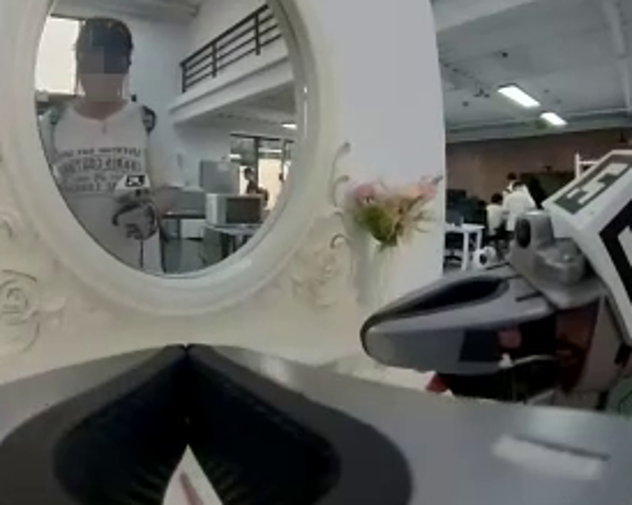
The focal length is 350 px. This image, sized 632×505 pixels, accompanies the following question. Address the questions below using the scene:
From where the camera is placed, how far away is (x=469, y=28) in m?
3.003

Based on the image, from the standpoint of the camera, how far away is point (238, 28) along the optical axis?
1.698 ft

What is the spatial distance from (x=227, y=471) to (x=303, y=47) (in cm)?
64.5

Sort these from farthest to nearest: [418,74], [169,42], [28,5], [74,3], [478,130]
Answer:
[478,130]
[418,74]
[169,42]
[74,3]
[28,5]

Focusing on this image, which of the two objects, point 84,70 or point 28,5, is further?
point 84,70

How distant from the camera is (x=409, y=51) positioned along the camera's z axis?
84.5 cm

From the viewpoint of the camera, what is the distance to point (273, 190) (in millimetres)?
617

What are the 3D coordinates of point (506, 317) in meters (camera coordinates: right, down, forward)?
(0.099, 0.035, 0.187)

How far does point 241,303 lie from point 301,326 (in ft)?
0.501

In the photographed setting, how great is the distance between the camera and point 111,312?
16.05 inches

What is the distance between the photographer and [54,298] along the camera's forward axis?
350 mm

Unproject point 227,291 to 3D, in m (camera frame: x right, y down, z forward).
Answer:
(-0.130, 0.062, 0.522)

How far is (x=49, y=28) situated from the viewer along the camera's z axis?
0.288m

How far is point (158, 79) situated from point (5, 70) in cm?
22.1

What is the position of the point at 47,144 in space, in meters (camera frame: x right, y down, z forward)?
(-0.320, -0.124, 0.322)

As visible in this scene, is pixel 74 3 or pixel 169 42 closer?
pixel 74 3

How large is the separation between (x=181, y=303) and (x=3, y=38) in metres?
0.424

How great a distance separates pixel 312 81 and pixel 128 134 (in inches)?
13.74

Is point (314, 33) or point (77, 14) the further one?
point (314, 33)

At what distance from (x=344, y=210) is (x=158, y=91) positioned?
1.345 ft

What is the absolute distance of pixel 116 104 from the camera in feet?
1.274

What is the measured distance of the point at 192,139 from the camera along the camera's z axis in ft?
1.595

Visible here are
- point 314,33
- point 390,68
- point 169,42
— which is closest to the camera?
point 169,42
